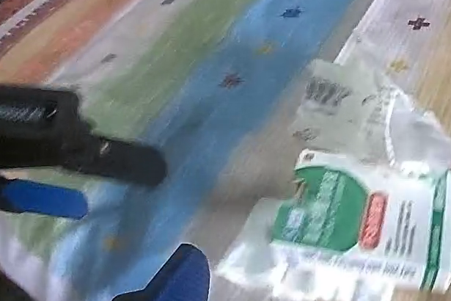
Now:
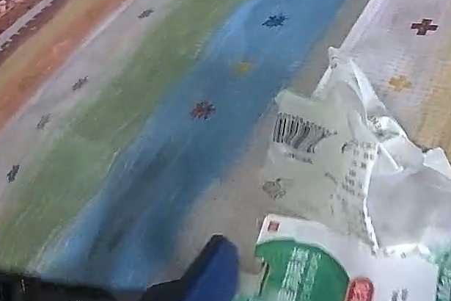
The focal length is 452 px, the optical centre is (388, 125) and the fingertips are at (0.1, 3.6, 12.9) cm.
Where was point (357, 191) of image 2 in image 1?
[381, 122]
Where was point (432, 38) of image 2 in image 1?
[425, 33]
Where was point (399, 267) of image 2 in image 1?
[405, 186]
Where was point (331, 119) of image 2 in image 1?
[354, 80]
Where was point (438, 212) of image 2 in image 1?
[434, 150]
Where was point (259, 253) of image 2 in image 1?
[298, 175]
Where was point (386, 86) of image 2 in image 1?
[388, 67]
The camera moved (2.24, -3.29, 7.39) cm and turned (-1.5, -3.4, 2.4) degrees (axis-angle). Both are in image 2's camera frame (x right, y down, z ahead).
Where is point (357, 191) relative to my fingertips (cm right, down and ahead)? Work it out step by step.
In image 1: (381, 122)
Lens distortion: small
With the camera's turn undone = (381, 122) rotated by (1.5, 3.4, -2.4) degrees = (407, 110)
Parallax in y = 110 - 191 = -81 px
Pixels from centre = 110 - 125 = -15 px
Depth = (focal length · move down - pixels from centre · move ahead) / parallax = (452 · (-3.29) - (-15) · 7.39) / (-81) = (-1487.08 - (-110.85)) / (-81) = -1376.23 / (-81) = 17.0 cm
Right of the camera = (x - centre x) · depth / focal length = (357 - 388) · 17.0 / 452 = -1.2 cm
Down from the camera = (y - centre y) · depth / focal length = (191 - 125) · 17.0 / 452 = 2.5 cm
From the fingertips = (right, down, depth) - fingertips = (-1.2, 2.5, 17.0) - (0.1, 3.6, 12.9) = (-1.3, -1.1, 4.1) cm
Is that point where the fingertips would close? no
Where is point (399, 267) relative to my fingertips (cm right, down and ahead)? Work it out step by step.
In image 1: (405, 186)
Lens distortion: small
With the camera's turn undone = (405, 186) rotated by (1.5, 3.4, -2.4) degrees = (434, 173)
Parallax in y = 173 - 267 = -94 px
Pixels from centre = 173 - 125 = 48 px
Depth = (focal length · move down - pixels from centre · move ahead) / parallax = (452 · (-3.29) - 48 · 7.39) / (-94) = (-1487.08 - 354.72) / (-94) = -1841.8 / (-94) = 19.6 cm
Right of the camera ≈ 0.5 cm
Down from the camera ≈ 6.4 cm
From the fingertips = (right, down, depth) - fingertips = (0.5, 6.4, 19.6) - (0.1, 3.6, 12.9) = (0.4, 2.8, 6.7) cm
Is that point where the fingertips would close? no
